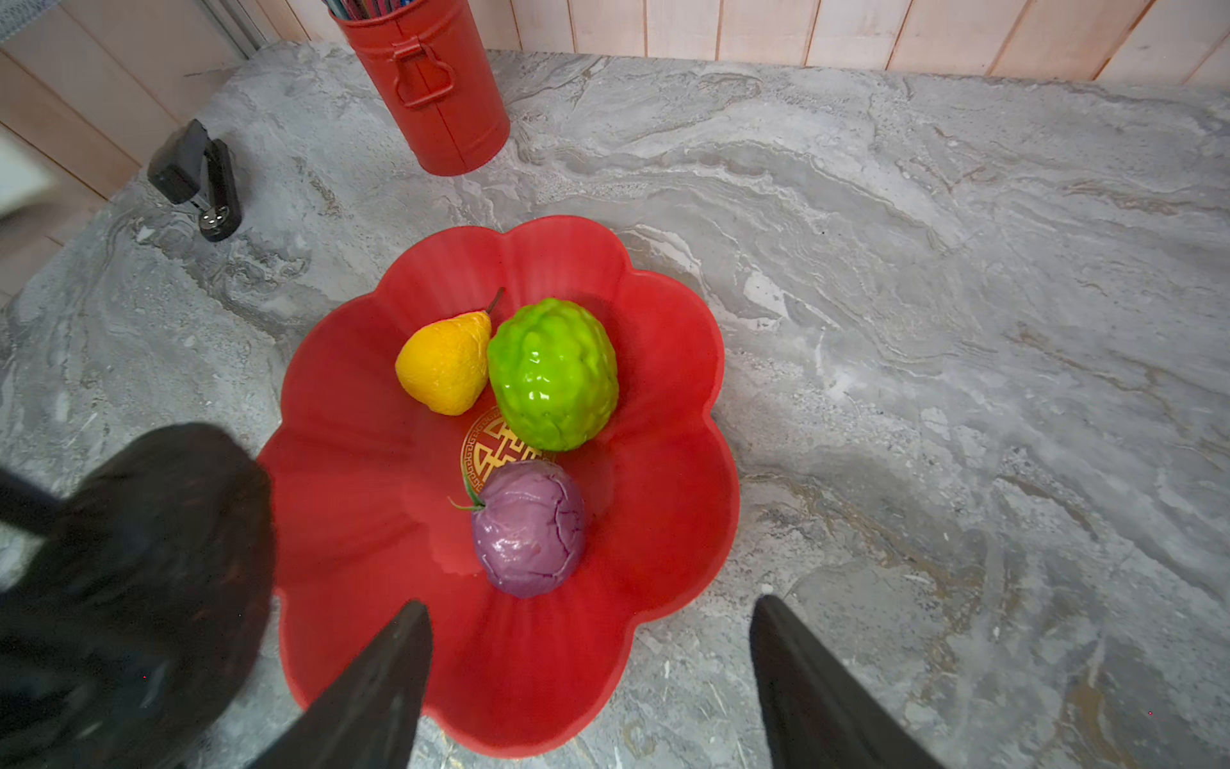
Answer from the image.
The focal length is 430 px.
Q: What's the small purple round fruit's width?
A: Roughly 2.0 inches.
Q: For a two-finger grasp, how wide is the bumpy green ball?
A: My estimate is 2.4 inches.
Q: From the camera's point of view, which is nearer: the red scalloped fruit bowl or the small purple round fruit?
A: The small purple round fruit is nearer.
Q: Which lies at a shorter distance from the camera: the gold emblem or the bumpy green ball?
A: That's the bumpy green ball.
